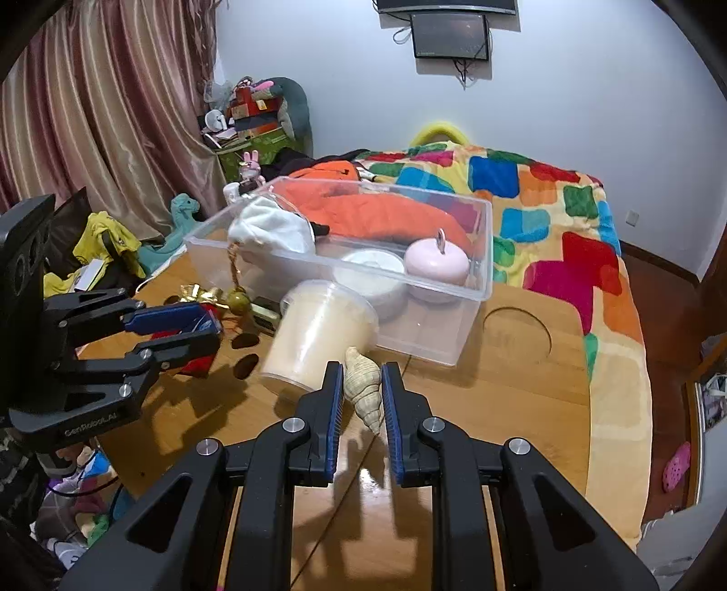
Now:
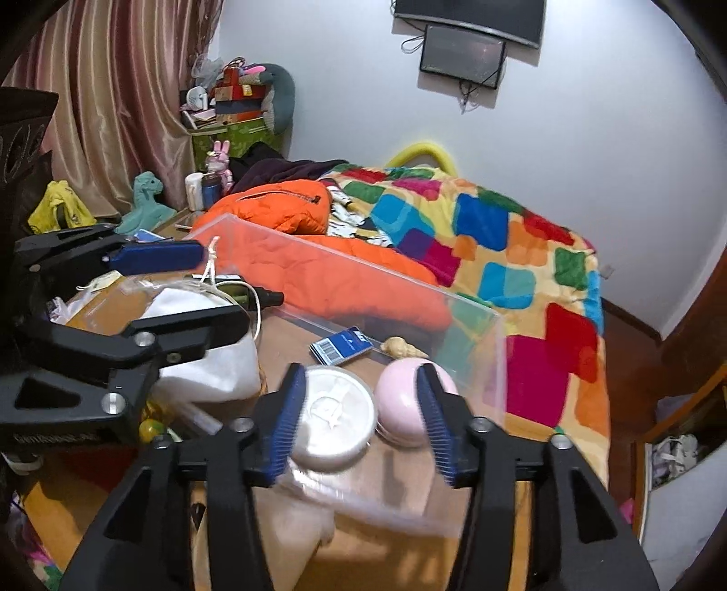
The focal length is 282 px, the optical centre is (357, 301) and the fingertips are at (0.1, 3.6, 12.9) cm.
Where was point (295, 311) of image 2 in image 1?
[340, 237]
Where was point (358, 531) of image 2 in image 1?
[404, 365]
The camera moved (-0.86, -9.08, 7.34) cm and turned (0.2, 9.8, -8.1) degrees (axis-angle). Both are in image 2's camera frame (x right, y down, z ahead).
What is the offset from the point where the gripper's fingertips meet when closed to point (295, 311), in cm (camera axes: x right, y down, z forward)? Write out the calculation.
In image 1: (340, 237)
Lens distortion: small
Corrected for the turn = (340, 237) rotated by (-0.2, -9.8, 8.1) degrees = (300, 231)
Shift in y = 231 − 311 = -80 px
Pixels from centre = 231 − 301 = -70 px
Depth = (focal length × move down − pixels from centre × move ahead) / shift = (282 × (-9.08) − (-70) × 7.34) / (-80) = (-2560.56 − (-513.8)) / (-80) = -2046.76 / (-80) = 25.6 cm
Right of the camera ≈ -5.8 cm
Down from the camera ≈ 0.9 cm
From the fingertips = (right, down, depth) − fingertips = (-5.8, 0.9, 25.6) − (0.1, 3.6, 12.9) = (-5.9, -2.7, 12.7) cm
Between the fingers? no
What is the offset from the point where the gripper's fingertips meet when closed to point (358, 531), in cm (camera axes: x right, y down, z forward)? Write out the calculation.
In image 1: (404, 365)
Lens distortion: too large to triangulate
Depth by eye ≈ 13.0 cm
Right of the camera ≈ 0.0 cm
Down from the camera ≈ 14.1 cm
From the fingertips = (right, down, depth) − fingertips = (0.0, 14.1, 13.0) − (0.1, 3.6, 12.9) = (-0.1, 10.5, 0.1) cm
Between the fingers? no
